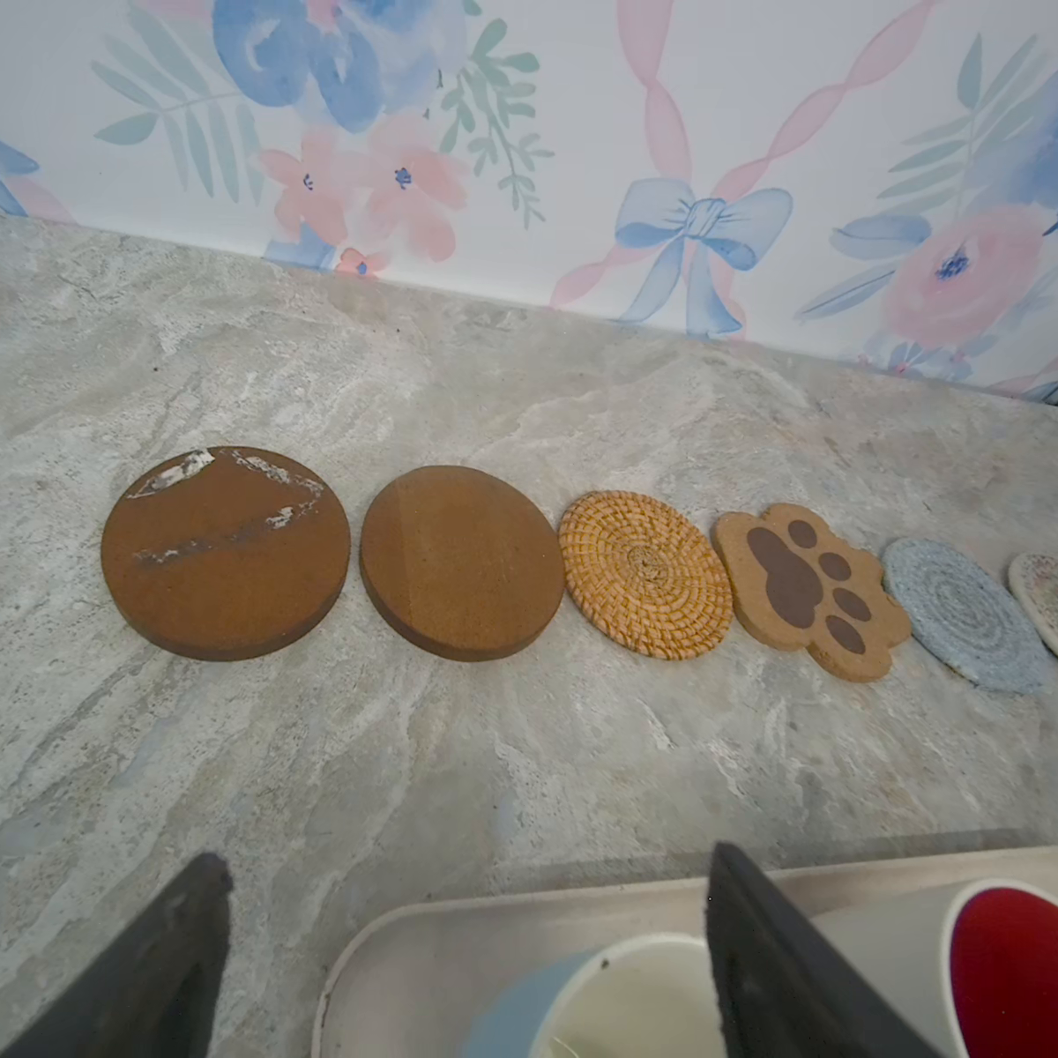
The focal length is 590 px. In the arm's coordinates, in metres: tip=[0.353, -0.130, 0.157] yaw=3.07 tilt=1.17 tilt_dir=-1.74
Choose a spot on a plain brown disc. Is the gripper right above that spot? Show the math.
Plain brown disc: pixel (227, 526)
Where the gripper would land: (359, 984)
Offset right in the image ≈ -0.079 m
Offset up in the image ≈ 0.165 m
Image right, in the arm's axes = (cos(yaw), sin(yaw)) = (cos(3.07), sin(3.07)) = (-0.997, 0.072)
Image up, in the arm's axes = (-sin(yaw), cos(yaw)) = (-0.072, -0.997)
Move = offset right × image right + offset up × image up = -0.079 × (-0.997, 0.072) + 0.165 × (-0.072, -0.997) = (0.067, -0.170) m
Target = tip + move = (0.353, -0.130) + (0.067, -0.170) = (0.420, -0.300) m
Length of the move = √(0.067² + (-0.170)²) = 0.183 m
Lined up (within 0.02 m)? 0.183 ≥ 0.02, so no
